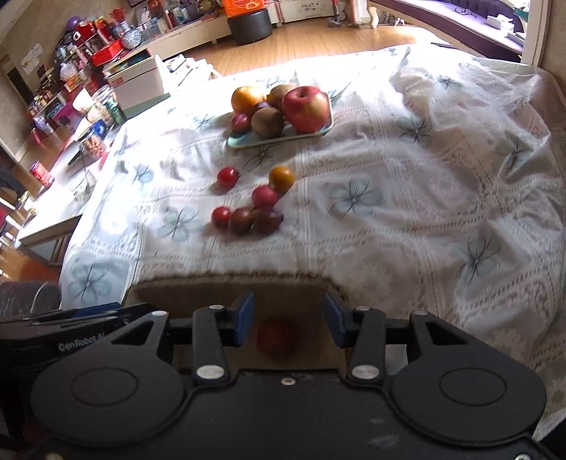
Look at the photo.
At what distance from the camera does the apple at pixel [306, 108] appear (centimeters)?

35.9

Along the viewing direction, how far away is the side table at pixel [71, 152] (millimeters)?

993

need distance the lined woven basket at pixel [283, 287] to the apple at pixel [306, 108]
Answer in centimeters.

27.2

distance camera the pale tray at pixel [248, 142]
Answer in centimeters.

44.0

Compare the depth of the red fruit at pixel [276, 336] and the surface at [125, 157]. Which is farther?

surface at [125, 157]

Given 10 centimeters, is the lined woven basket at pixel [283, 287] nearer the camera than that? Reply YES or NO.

NO

